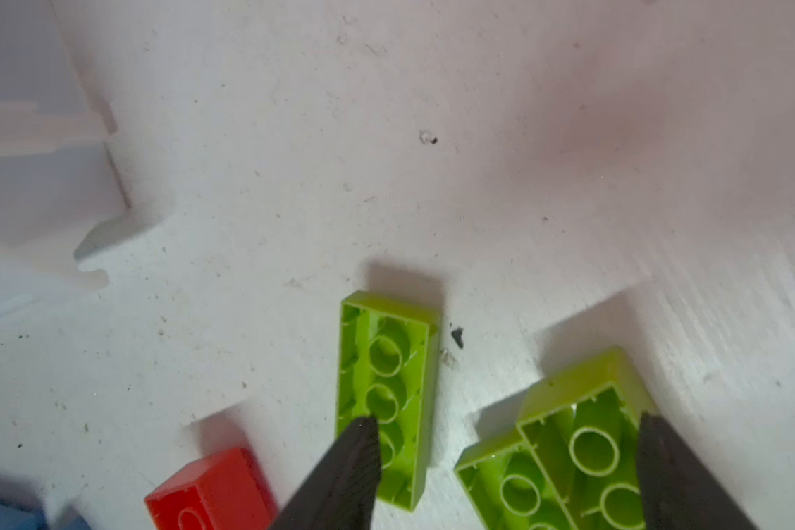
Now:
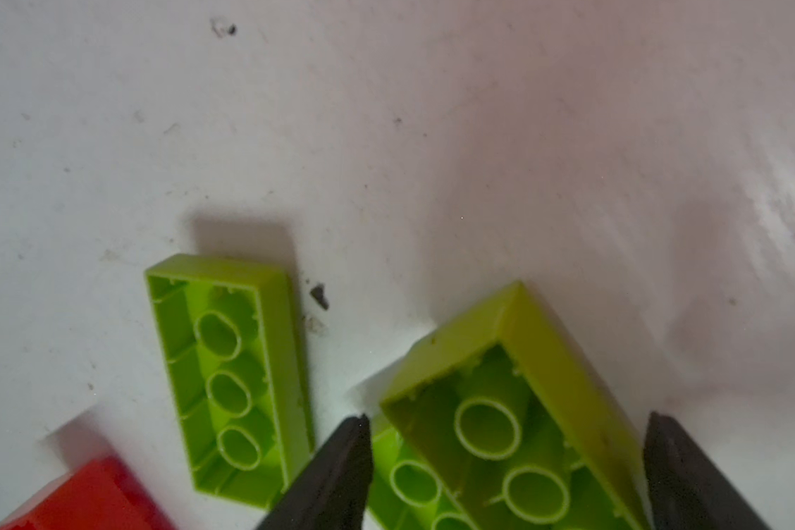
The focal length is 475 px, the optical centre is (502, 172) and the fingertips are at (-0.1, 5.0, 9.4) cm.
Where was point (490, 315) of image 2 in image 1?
[601, 367]
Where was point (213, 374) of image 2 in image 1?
[371, 386]
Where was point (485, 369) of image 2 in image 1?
[598, 405]
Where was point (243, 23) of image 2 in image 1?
[443, 137]
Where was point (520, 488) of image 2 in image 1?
[613, 501]
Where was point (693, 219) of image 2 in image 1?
[753, 318]
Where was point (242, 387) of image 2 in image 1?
[393, 399]
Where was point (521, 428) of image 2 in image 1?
[619, 452]
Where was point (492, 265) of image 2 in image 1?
[598, 332]
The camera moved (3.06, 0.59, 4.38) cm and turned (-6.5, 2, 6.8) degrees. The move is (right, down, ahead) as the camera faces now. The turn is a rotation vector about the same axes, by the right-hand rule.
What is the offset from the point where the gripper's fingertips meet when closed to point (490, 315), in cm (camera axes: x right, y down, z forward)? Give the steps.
Match in image 1: (601, 367)
Lens distortion: small
With the camera's turn undone = (601, 367) rotated by (6.5, -2, -6.8) degrees = (599, 294)
Disparity in x = 599 − 490 = 109 px
Pixels from centre = 599 − 502 = 97 px
Depth = (focal length × move right − pixels from centre × move ahead) ÷ disparity = (475 × 3.06 − 97 × 4.38) ÷ 109 = (1453.5 − 424.86) ÷ 109 = 1028.64 ÷ 109 = 9.4 cm
Right of the camera ≈ -0.2 cm
Down from the camera ≈ 2.6 cm
From the fingertips = (right, down, depth) − fingertips = (-0.2, 2.6, 9.4) − (-0.1, 5.0, 9.4) = (-0.1, -2.4, 0.0) cm
Would the fingertips close on that exact spot? no
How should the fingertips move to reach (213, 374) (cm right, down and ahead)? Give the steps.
Match in image 1: (371, 386)
Lens distortion: small
With the camera's turn undone = (371, 386) rotated by (6.5, -2, -6.8) degrees = (382, 340)
Disparity in x = 382 − 213 = 169 px
Pixels from centre = 382 − 502 = -120 px
Depth = (focal length × move right − pixels from centre × move ahead) ÷ disparity = (475 × 3.06 − (-120) × 4.38) ÷ 169 = (1453.5 − (-525.6)) ÷ 169 = 1979.1 ÷ 169 = 11.7 cm
Right of the camera ≈ -7.1 cm
Down from the camera ≈ 4.7 cm
From the fingertips = (right, down, depth) − fingertips = (-7.1, 4.7, 11.7) − (-0.1, 5.0, 9.4) = (-7.0, -0.3, 2.3) cm
Would the fingertips close on that exact spot? no
